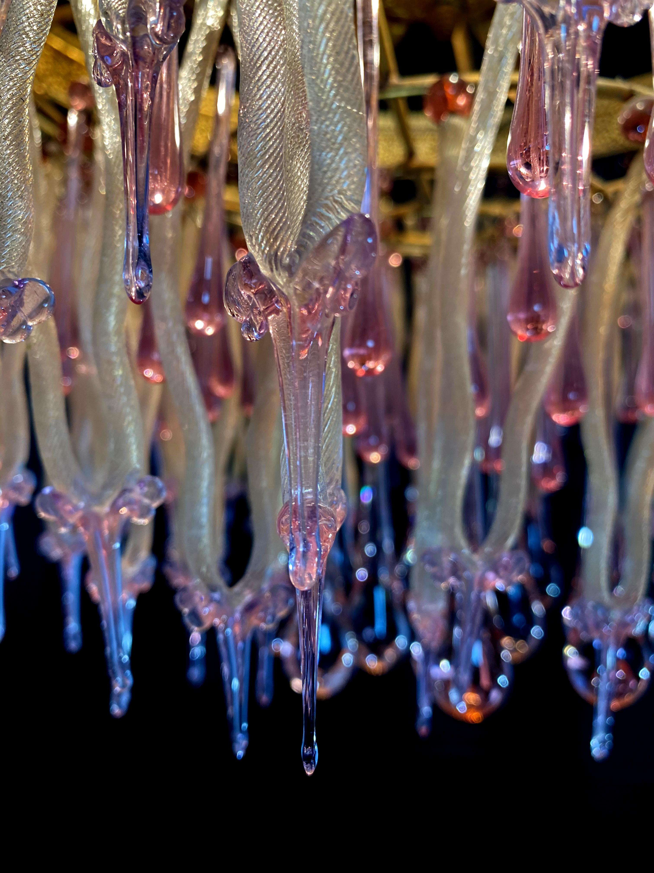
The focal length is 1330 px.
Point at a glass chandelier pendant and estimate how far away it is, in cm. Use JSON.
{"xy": [213, 214], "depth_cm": 82.4}
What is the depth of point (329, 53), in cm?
59.9
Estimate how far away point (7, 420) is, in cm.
88.1
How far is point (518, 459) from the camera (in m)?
0.855
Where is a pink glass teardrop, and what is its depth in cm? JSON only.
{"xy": [68, 236], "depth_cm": 94.5}
